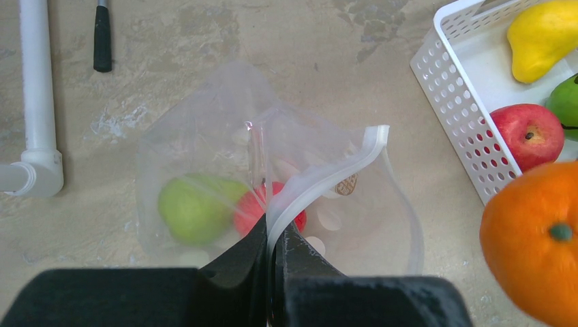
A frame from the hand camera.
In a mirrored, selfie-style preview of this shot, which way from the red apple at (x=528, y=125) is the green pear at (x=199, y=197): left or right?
right
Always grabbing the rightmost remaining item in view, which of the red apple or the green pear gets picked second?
the green pear
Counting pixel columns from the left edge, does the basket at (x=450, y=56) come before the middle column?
no
